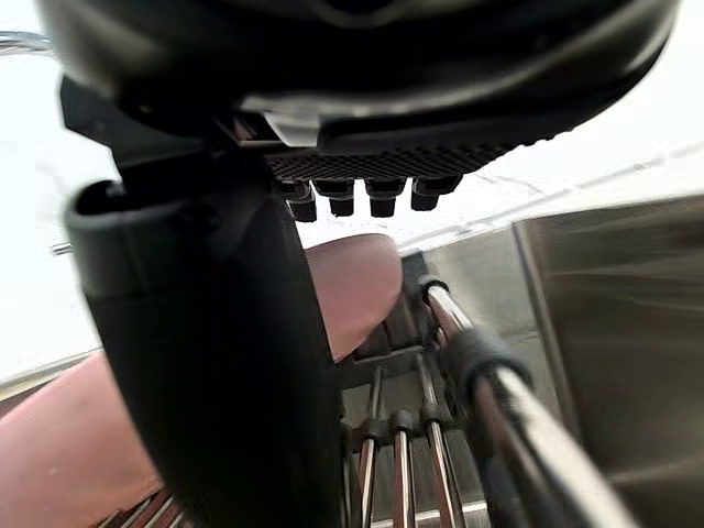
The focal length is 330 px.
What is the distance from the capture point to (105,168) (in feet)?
1.315

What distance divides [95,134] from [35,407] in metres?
0.115

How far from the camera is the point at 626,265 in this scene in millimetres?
184

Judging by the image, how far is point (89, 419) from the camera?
11.0cm

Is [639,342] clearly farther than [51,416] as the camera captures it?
Yes

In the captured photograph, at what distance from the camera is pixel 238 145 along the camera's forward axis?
5.9 centimetres

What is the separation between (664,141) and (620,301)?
29.9cm

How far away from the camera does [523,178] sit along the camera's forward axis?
1.233 feet

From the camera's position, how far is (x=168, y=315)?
4.8 centimetres

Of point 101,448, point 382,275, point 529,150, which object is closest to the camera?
point 101,448

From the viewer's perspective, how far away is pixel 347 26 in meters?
0.041

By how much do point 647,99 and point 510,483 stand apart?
472 millimetres

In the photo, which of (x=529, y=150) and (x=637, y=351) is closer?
(x=637, y=351)

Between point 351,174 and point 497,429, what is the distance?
65 millimetres

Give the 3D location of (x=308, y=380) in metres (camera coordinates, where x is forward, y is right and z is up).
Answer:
(0.068, -0.010, -0.022)

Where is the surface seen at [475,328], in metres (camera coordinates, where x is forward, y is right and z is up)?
(0.092, 0.033, -0.016)

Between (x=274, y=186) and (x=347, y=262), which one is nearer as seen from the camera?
(x=274, y=186)

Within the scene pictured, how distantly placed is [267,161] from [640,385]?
0.226 meters

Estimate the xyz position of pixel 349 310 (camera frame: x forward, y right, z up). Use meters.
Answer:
(0.136, -0.003, -0.017)

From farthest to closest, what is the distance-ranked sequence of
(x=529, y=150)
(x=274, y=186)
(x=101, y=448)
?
(x=529, y=150)
(x=101, y=448)
(x=274, y=186)

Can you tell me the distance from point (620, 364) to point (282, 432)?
8.23 inches

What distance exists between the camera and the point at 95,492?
10.4cm

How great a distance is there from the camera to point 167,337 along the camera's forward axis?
1.91 inches
